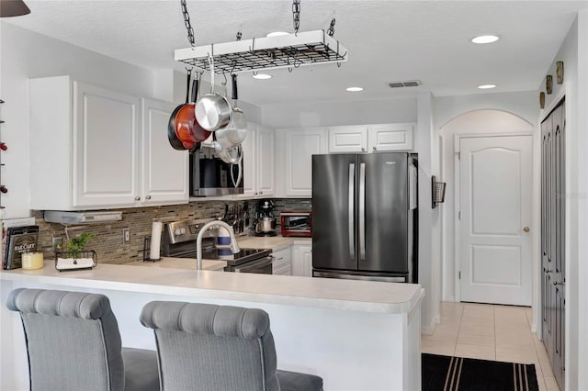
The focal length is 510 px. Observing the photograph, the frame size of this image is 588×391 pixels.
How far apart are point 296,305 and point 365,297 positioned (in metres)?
0.28

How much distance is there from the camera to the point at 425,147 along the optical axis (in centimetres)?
502

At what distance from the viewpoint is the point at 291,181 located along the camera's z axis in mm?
5656

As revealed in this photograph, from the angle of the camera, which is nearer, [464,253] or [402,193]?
[402,193]

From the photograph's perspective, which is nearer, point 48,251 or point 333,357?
point 333,357

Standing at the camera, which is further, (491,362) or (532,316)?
(532,316)

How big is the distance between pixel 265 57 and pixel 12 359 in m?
2.24

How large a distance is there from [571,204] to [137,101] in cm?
278

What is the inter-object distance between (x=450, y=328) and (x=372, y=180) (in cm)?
188

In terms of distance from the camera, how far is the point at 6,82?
286 centimetres

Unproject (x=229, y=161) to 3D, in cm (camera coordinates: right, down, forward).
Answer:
(-32, -17, 253)

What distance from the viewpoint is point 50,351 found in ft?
6.45

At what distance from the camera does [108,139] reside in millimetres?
3162

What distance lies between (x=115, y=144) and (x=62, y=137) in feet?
1.19

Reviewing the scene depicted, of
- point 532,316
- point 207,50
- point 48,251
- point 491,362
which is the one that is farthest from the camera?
point 532,316

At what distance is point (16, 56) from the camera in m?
2.91

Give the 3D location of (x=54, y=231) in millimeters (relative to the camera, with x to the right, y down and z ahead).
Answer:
(-1488, 226, 3160)

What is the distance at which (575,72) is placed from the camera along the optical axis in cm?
280

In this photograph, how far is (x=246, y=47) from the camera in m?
2.06

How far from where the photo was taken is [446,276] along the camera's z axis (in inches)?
253

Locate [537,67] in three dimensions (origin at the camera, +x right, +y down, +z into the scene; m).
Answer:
(1.89, -1.00, 3.95)

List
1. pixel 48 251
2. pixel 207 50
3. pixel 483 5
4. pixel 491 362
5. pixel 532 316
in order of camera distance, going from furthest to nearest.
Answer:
pixel 532 316 → pixel 491 362 → pixel 48 251 → pixel 483 5 → pixel 207 50

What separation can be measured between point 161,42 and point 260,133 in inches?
85.4
